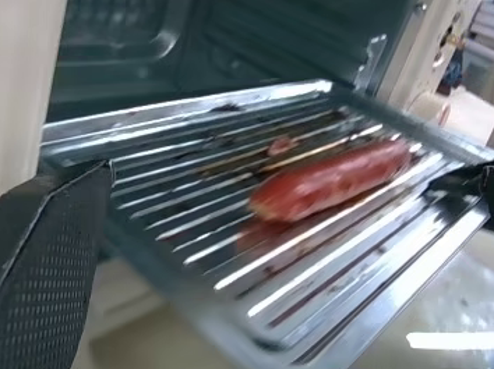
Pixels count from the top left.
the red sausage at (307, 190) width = 0.9 inches
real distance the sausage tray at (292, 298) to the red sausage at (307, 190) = 2.5 inches
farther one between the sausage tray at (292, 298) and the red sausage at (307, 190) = The red sausage
